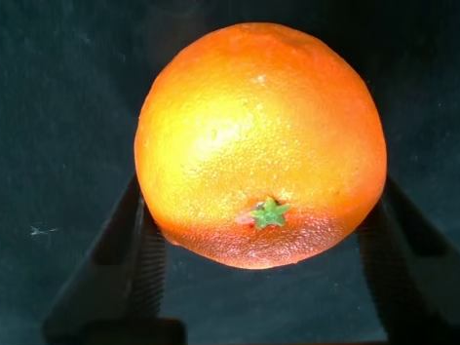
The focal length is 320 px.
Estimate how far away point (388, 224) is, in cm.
8.4
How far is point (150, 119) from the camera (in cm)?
8.3
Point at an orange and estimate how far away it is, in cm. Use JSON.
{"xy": [261, 147], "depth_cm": 7.2}
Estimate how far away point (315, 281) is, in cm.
18.1
